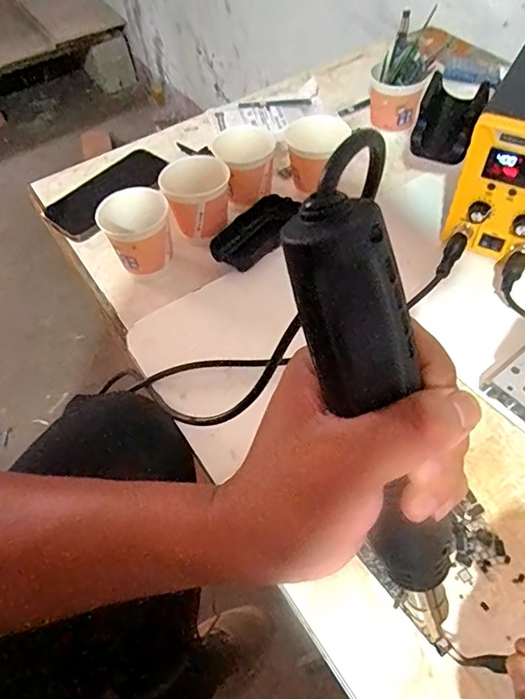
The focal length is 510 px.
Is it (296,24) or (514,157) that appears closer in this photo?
(514,157)

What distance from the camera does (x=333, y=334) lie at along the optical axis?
0.167 m

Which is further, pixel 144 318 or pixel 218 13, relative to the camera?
pixel 218 13

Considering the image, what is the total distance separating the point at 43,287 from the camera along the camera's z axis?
4.583 ft

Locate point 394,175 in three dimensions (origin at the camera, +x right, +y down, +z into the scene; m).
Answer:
(0.158, -0.209, 0.608)

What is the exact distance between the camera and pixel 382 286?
0.160 meters

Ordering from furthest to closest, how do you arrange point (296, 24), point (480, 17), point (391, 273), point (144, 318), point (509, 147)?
point (296, 24) → point (480, 17) → point (144, 318) → point (509, 147) → point (391, 273)

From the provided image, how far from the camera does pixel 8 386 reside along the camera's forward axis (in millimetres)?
1276

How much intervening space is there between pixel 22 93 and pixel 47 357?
4.375 feet

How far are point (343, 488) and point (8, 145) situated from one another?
2.205 meters

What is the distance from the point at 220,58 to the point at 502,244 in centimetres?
131.7

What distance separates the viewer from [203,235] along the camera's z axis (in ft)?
1.777

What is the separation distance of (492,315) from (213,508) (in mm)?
350

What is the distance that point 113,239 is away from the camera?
0.484 meters

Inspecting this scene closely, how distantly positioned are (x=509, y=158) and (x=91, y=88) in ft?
7.639

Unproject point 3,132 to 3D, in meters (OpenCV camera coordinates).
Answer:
(-0.964, -0.810, 1.888)

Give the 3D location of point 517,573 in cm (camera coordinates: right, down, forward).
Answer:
(16.6, 14.6, 33.0)

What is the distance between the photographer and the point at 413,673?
304mm

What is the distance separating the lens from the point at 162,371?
0.438 m

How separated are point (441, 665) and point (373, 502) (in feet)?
0.619

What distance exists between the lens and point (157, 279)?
0.530 meters

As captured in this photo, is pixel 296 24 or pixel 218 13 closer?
pixel 296 24

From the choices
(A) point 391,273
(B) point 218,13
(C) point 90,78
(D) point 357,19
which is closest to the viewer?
(A) point 391,273
